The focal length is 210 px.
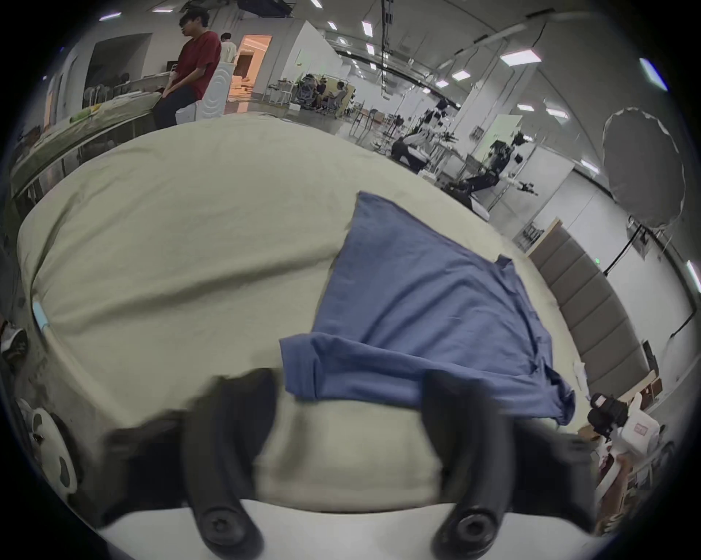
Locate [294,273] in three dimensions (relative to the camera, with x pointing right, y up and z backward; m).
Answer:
(-0.061, 0.008, -0.220)

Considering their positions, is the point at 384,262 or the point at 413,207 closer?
the point at 384,262

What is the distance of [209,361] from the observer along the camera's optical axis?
12.9cm

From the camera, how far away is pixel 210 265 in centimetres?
17.9

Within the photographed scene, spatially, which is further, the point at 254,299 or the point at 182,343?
the point at 254,299

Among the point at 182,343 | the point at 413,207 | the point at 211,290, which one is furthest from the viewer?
the point at 413,207

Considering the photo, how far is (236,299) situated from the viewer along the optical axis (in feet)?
0.56

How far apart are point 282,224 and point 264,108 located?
219.91 inches

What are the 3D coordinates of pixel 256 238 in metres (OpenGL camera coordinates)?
(-0.112, 0.051, -0.229)

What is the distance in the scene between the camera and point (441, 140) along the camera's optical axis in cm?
313.4

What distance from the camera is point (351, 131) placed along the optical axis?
4330 mm

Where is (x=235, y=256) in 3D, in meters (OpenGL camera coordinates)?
(-0.123, 0.027, -0.200)

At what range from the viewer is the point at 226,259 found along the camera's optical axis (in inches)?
7.58

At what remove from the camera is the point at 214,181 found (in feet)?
0.89

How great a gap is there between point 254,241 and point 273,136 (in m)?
0.54

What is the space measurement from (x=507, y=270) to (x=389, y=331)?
507 millimetres

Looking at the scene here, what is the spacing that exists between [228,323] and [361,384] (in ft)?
0.42

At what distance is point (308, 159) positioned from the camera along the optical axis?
479 millimetres

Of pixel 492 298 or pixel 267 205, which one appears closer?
pixel 267 205

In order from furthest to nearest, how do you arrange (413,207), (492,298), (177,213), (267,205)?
1. (413,207)
2. (492,298)
3. (267,205)
4. (177,213)

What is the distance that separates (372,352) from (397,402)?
0.06 meters

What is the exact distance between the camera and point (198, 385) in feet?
0.37

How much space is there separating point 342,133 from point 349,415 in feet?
15.82
